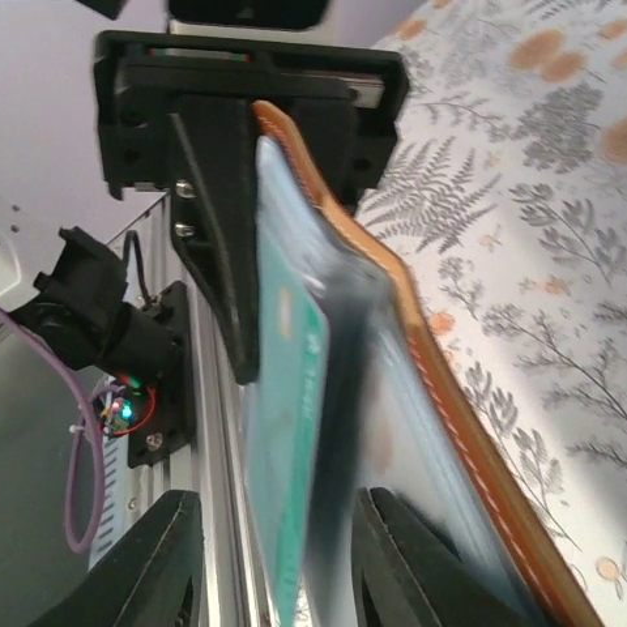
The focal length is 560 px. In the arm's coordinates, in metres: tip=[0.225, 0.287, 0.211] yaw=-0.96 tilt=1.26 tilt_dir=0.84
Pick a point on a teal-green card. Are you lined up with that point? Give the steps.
Teal-green card: pixel (290, 418)
Going straight down, the gripper lands: below the picture
Error right in the picture: about -0.004 m
Error up in the picture: about 0.026 m
Picture right, in the arm's axes = (cos(yaw), sin(yaw)) = (cos(-0.96), sin(-0.96)) = (0.574, -0.819)
Picture up, in the arm's axes = (-sin(yaw), cos(yaw)) = (0.819, 0.574)
Move = error right * picture right + error up * picture up = -0.004 * (0.574, -0.819) + 0.026 * (0.819, 0.574) = (0.019, 0.018) m
New position = tip + move = (0.225, 0.287) + (0.019, 0.018) = (0.244, 0.305) m
Distance to move = sqrt(0.019^2 + 0.018^2) = 0.026 m
Lined up (within 0.02 m)? 0.026 >= 0.02, so no
